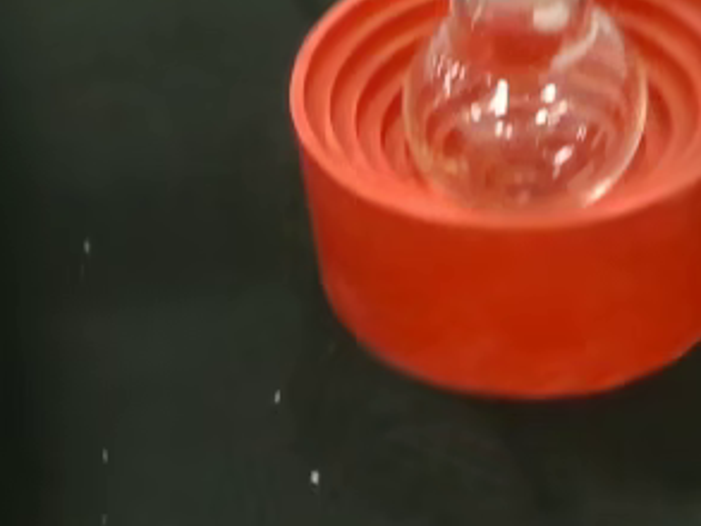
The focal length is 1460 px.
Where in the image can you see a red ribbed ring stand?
(525, 285)

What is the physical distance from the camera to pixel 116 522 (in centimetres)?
29.0

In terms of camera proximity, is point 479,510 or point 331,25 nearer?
point 479,510

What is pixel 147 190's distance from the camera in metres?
0.36

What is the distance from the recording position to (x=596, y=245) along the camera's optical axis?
27.4cm

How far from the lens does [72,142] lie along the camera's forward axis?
37.5 cm

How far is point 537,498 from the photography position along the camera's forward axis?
0.937 feet

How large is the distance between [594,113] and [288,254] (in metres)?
0.08

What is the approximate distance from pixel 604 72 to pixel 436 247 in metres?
0.05

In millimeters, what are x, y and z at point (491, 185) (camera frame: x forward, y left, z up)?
(293, -28, 15)

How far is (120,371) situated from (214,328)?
2.3 centimetres

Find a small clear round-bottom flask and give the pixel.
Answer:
[520,89]

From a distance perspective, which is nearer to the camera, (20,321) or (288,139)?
(20,321)

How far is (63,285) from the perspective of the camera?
0.34 m

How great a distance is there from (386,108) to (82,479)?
0.10m

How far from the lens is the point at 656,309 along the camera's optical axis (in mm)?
293

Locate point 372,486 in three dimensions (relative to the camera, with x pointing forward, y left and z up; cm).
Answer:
(29.1, -0.4, -4.4)

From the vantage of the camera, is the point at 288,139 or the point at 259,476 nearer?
the point at 259,476

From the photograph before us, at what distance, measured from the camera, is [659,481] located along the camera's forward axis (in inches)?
11.26
